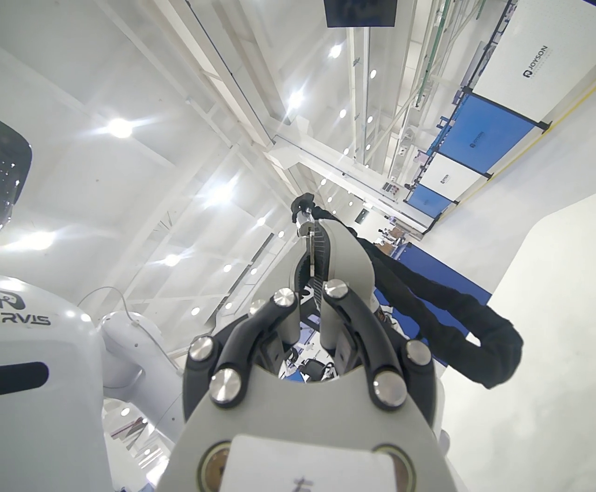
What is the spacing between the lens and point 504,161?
3390mm

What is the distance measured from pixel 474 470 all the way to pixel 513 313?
314 millimetres

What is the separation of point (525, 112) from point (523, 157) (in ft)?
2.04

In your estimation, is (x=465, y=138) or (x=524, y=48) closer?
(x=524, y=48)

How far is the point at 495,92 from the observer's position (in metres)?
2.54

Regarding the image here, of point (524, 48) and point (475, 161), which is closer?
point (524, 48)

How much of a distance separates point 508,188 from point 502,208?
39.9cm

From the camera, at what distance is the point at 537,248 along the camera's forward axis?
0.51 m

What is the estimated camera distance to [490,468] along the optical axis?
267 millimetres

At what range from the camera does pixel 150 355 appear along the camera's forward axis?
39.0 centimetres

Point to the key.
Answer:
(312, 254)

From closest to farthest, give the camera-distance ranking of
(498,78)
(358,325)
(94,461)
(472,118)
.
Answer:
(358,325) < (94,461) < (498,78) < (472,118)

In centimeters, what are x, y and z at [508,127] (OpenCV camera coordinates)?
(266.9, -144.6, 280.6)

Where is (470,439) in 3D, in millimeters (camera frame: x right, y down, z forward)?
(265, 324, 332)

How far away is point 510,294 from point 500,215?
106.42 inches

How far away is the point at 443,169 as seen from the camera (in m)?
4.25

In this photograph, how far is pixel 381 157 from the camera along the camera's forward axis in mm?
6509

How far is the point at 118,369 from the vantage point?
360 mm

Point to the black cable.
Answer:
[442,298]
